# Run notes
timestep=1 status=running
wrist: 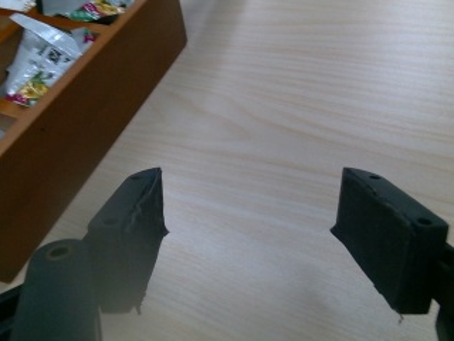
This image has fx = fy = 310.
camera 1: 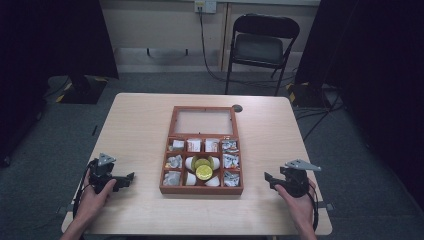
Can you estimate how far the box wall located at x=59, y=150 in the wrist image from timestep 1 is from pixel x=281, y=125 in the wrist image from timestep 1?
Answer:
approximately 12.1 cm
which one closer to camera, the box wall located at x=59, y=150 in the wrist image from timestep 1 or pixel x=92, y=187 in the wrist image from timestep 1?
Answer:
the box wall located at x=59, y=150 in the wrist image from timestep 1
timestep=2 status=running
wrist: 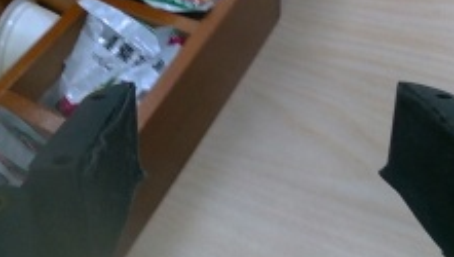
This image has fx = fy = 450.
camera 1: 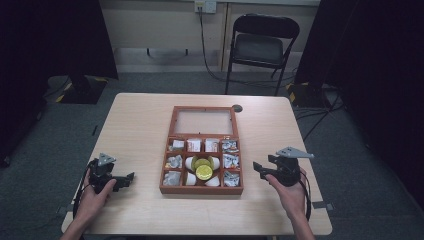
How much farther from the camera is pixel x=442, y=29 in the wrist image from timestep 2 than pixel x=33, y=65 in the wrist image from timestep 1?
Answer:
6.5 cm
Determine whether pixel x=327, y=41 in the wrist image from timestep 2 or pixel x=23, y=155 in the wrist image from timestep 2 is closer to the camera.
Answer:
pixel x=23, y=155 in the wrist image from timestep 2
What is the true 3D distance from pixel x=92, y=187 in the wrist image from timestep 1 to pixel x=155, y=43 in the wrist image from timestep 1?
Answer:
approximately 9.9 cm
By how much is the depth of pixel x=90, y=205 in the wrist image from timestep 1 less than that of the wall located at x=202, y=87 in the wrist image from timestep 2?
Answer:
2.8 cm
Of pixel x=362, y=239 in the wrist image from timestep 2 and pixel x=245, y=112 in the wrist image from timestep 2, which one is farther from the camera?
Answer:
pixel x=245, y=112 in the wrist image from timestep 2
